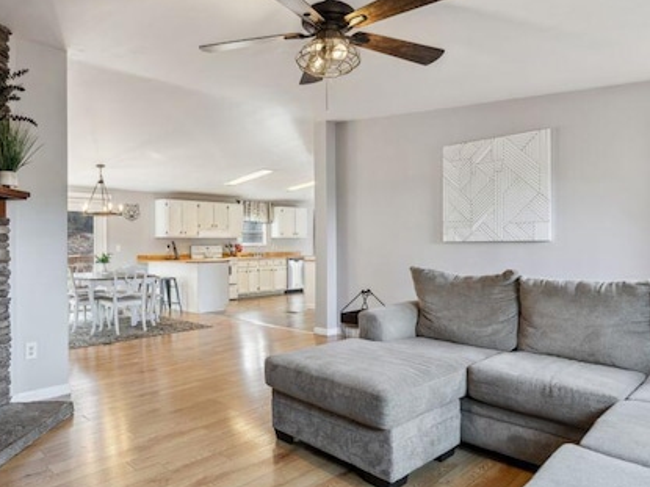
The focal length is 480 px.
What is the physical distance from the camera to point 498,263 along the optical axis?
4.74 metres

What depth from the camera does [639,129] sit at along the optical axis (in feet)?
13.6

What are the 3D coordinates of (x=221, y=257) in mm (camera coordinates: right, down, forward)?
(-2012, 269, 9007)

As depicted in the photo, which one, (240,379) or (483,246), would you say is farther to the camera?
(483,246)

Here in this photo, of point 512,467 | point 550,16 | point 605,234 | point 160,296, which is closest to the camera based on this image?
point 512,467

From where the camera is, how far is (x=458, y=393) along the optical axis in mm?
2487

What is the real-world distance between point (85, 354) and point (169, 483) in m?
2.88

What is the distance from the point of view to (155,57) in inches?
132

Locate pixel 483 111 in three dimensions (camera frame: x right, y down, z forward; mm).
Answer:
(1488, -1262, 4761)

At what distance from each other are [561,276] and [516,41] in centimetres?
217

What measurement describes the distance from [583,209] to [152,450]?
389 centimetres

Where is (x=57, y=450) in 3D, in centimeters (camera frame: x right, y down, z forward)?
(-146, 112, 245)

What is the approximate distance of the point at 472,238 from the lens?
15.7ft

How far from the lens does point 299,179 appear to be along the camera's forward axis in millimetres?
9282

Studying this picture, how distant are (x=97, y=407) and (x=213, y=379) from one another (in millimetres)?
952

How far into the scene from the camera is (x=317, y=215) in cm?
561

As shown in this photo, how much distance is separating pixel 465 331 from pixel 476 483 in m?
0.96

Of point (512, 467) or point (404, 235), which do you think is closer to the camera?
point (512, 467)

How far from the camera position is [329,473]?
7.63ft

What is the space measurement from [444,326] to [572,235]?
1.95m

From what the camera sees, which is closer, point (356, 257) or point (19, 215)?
point (19, 215)

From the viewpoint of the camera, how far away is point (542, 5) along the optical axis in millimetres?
2798

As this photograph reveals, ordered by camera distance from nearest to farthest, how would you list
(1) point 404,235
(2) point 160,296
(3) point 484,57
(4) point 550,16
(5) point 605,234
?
(4) point 550,16
(3) point 484,57
(5) point 605,234
(1) point 404,235
(2) point 160,296
